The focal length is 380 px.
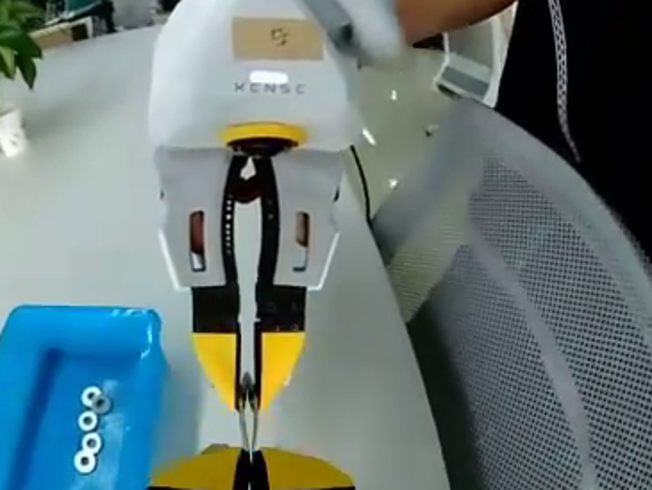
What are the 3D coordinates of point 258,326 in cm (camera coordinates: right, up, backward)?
(-3.1, -3.8, -16.9)

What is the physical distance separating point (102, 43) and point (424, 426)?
4.986 ft

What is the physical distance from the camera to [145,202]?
378mm

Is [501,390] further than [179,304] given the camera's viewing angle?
No

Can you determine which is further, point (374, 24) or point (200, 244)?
point (200, 244)

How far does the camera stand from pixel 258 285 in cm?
16.8

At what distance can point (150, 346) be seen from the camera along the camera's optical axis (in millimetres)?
208

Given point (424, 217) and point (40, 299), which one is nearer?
point (40, 299)

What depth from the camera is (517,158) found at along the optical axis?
0.885ft

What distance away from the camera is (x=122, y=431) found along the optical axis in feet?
0.647

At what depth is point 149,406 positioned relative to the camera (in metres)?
0.198

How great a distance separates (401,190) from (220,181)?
9.83 inches

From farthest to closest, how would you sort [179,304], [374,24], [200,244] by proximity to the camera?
[179,304] > [200,244] > [374,24]

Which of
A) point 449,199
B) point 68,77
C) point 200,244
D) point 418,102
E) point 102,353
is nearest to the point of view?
point 200,244

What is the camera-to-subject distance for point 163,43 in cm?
10.1

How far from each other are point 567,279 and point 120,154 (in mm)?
524

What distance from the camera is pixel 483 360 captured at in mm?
267

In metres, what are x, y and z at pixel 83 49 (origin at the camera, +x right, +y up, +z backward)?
(-0.854, 0.772, -1.057)

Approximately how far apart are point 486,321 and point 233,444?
0.690ft

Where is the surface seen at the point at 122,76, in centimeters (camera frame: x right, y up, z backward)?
(-46.0, 41.9, -73.8)

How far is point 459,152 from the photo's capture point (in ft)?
1.041

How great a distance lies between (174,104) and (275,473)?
0.106 metres

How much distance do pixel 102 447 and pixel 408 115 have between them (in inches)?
104.02
